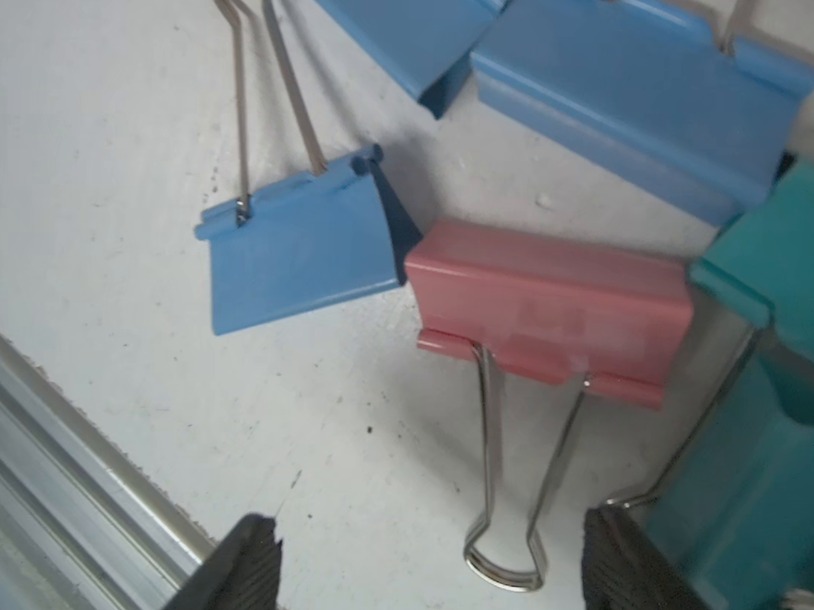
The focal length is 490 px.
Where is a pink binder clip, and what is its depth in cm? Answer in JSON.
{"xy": [556, 310], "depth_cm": 8.6}
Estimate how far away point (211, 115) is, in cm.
12.2
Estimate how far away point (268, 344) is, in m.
0.126
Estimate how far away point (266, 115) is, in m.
0.115
